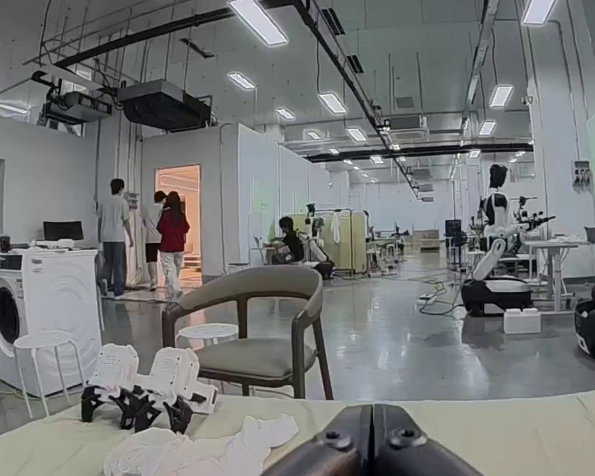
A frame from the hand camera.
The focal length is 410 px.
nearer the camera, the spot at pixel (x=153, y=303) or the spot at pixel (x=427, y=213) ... spot at pixel (x=153, y=303)
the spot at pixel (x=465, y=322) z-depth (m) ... 3.7
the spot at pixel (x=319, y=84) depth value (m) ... 7.6
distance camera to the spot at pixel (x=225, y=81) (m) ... 7.9
